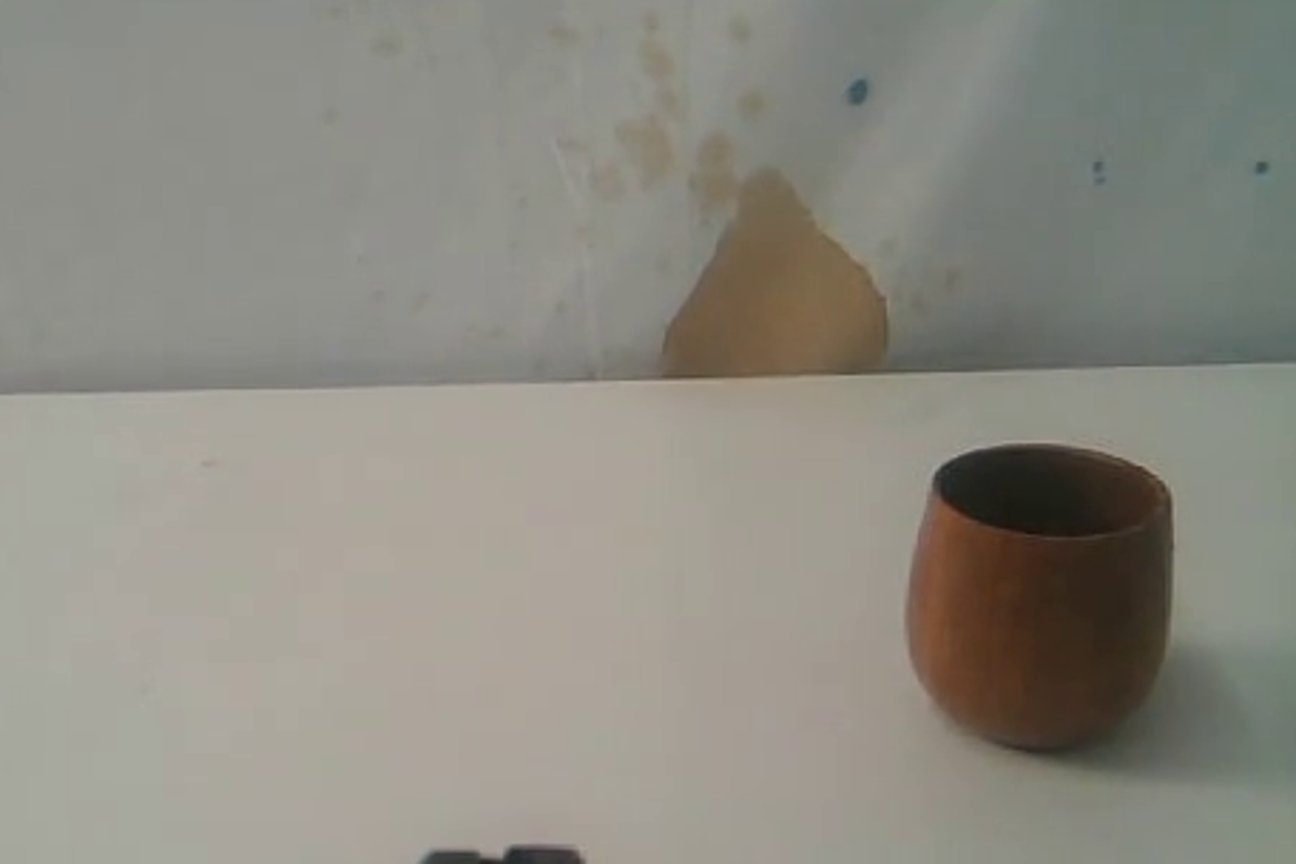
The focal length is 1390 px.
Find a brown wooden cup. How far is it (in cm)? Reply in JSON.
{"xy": [1044, 547], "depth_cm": 38.1}
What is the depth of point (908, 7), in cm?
62.6
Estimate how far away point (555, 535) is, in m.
0.57
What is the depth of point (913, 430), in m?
0.64
